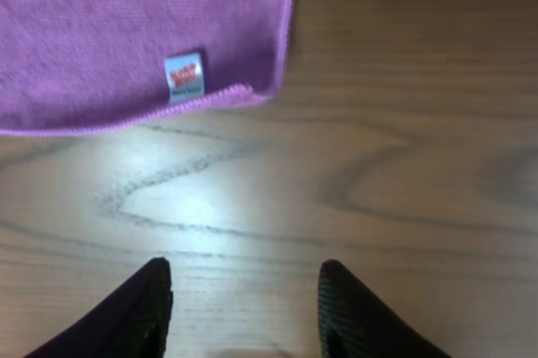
Q: To reach the tag, which way would the cloth @ x=36, y=37 need to slide across the image, right or left?
A: right
Q: Up or down: which image direction moves the gripper away from the tag?
A: down
